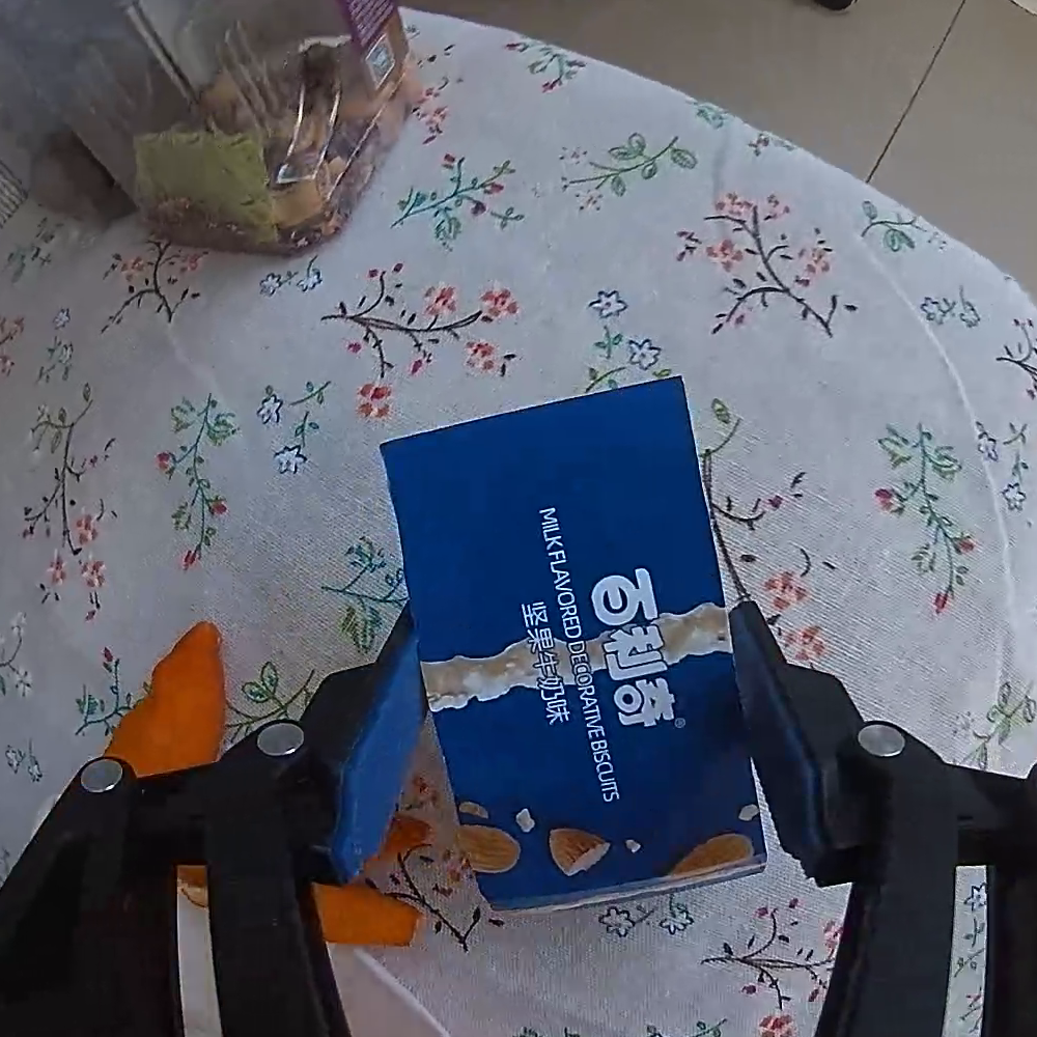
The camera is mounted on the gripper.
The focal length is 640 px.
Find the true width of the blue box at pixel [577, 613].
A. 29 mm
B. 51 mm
B. 51 mm
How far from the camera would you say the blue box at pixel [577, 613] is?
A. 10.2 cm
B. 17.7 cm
A. 10.2 cm
